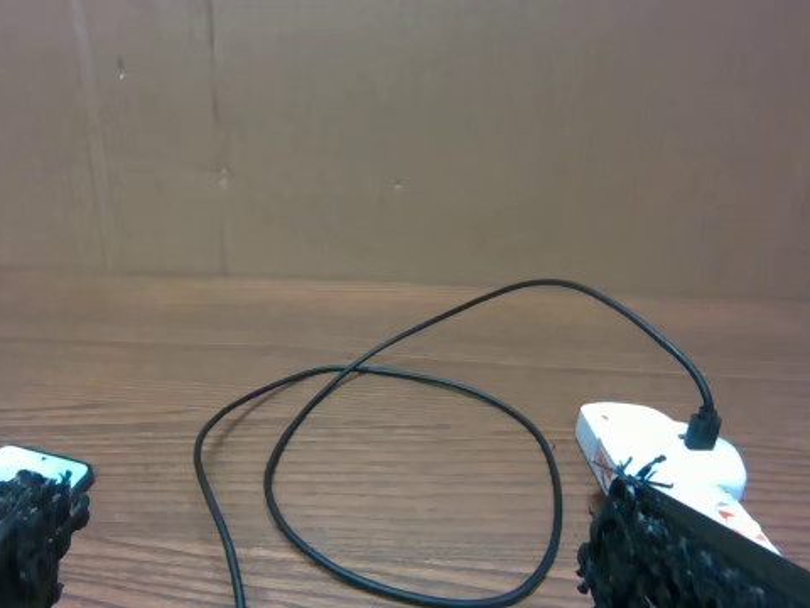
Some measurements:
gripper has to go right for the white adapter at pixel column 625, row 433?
Yes.
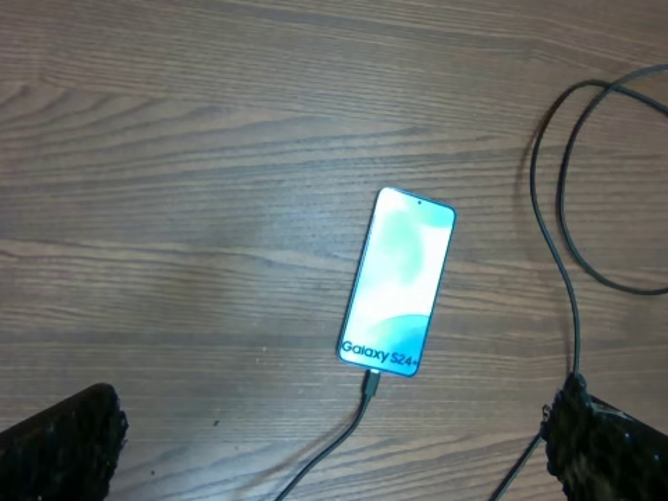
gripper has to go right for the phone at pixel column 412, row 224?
Yes.
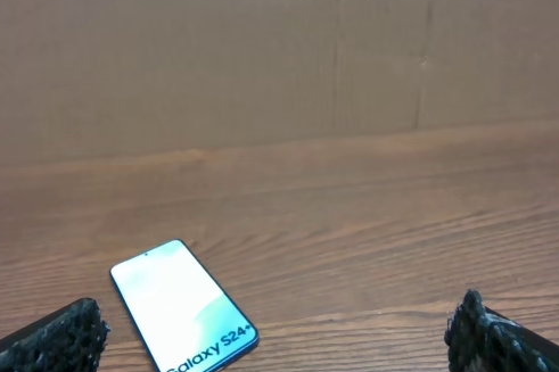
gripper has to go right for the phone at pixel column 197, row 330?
No.
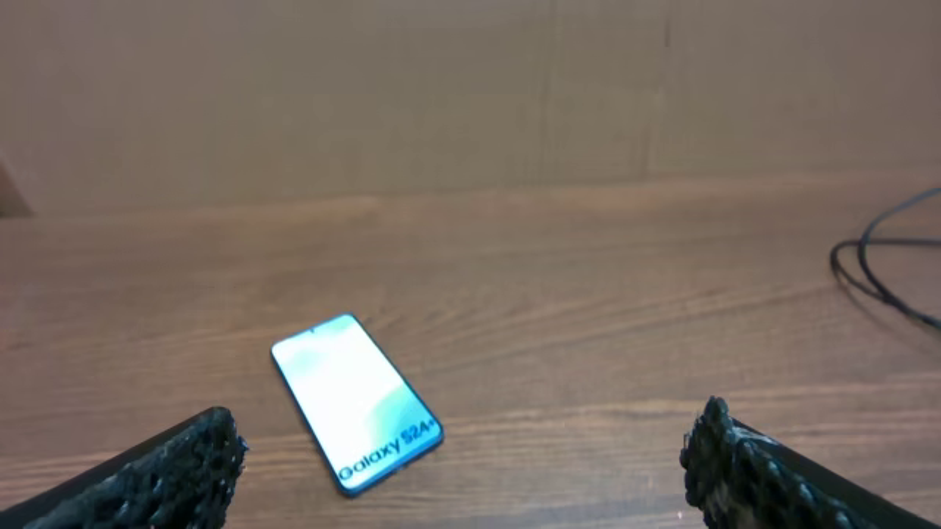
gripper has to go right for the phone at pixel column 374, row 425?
No.
